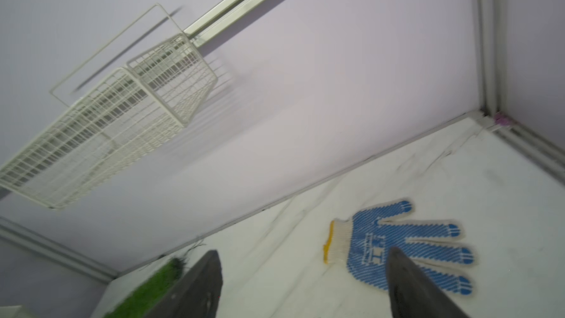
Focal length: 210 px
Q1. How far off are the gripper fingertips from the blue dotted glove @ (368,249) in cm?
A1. 31.4 centimetres

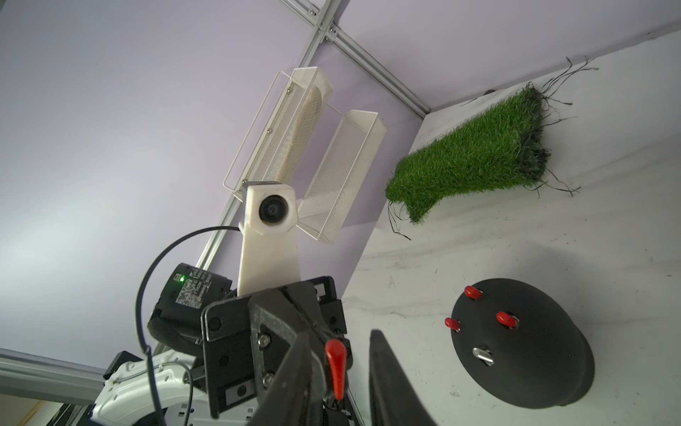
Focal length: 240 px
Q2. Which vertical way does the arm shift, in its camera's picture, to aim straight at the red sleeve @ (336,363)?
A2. Down

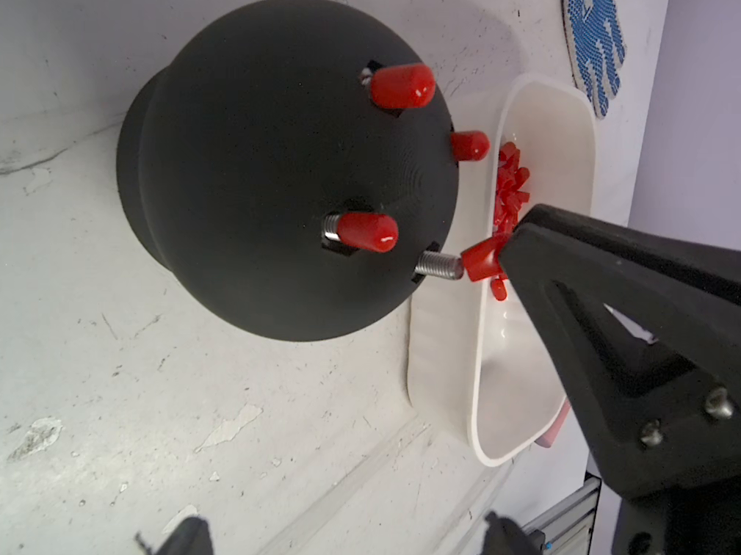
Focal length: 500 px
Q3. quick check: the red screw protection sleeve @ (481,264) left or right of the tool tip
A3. Right

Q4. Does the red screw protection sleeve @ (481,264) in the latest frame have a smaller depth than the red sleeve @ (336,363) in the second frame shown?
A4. No

